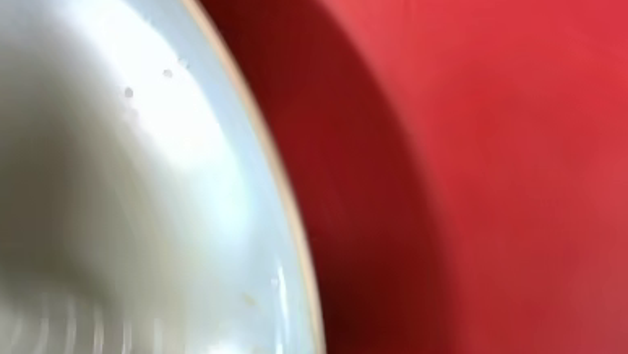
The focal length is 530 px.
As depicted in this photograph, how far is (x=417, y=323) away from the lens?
9.3 cm

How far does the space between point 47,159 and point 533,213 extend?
9.8cm

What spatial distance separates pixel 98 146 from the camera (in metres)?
0.108

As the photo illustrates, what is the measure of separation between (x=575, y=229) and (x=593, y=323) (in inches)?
0.64

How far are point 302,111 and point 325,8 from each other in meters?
0.017

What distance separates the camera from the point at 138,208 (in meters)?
0.107

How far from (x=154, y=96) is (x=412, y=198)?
2.04 inches

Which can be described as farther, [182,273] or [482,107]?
[182,273]

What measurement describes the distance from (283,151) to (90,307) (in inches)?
2.32

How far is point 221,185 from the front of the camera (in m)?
0.099

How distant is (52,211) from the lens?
0.115m

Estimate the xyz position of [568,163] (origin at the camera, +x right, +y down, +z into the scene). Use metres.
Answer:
(0.040, -0.002, 0.082)

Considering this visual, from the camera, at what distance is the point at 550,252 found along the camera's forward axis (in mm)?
84

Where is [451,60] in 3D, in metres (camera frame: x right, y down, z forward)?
(0.022, -0.018, 0.085)

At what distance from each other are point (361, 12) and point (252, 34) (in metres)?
0.020

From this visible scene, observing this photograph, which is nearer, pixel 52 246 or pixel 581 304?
pixel 581 304

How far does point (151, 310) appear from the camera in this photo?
4.32 inches

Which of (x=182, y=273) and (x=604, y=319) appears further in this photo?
(x=182, y=273)

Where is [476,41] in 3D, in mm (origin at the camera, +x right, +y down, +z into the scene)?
(25, -21, 84)

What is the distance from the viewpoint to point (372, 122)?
90mm

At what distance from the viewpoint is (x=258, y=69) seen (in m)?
0.095
